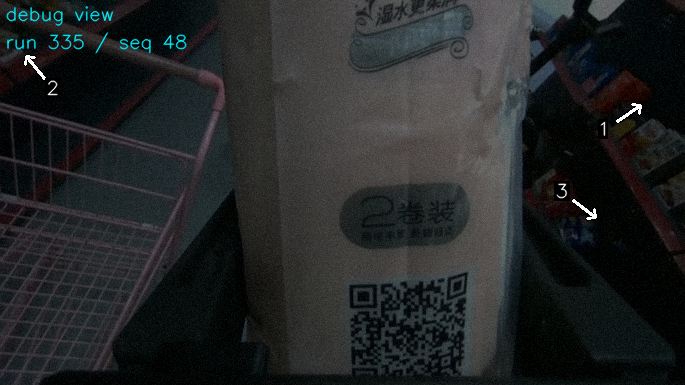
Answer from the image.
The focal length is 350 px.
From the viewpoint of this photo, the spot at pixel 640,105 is 117.0 centimetres away.
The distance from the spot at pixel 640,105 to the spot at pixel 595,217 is 40.3 centimetres.
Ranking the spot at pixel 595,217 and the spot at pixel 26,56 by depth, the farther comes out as the spot at pixel 595,217.
